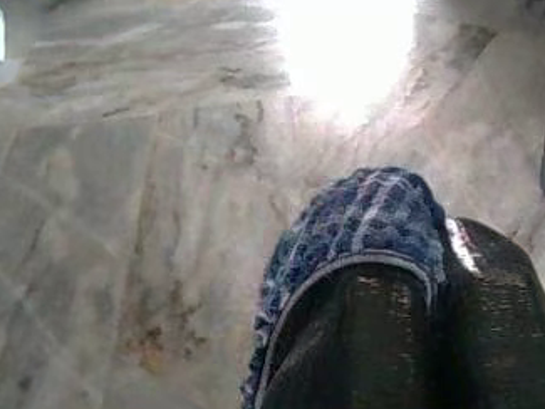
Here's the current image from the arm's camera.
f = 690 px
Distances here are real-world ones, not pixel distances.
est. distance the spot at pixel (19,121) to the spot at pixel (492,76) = 0.90 metres
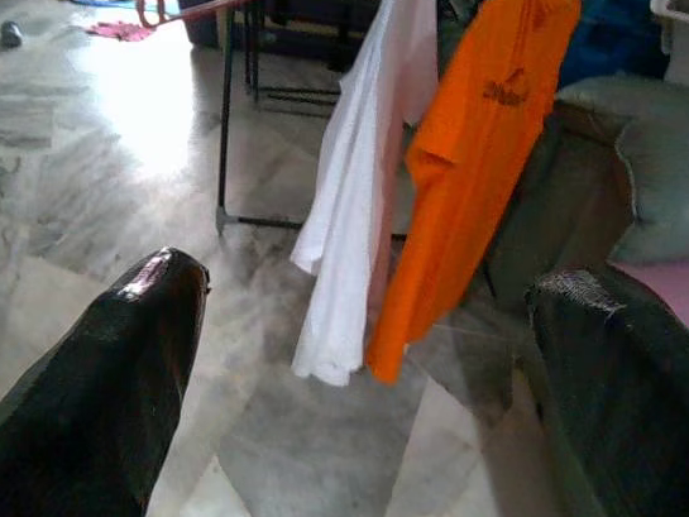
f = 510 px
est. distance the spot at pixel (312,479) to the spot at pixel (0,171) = 1.01 metres
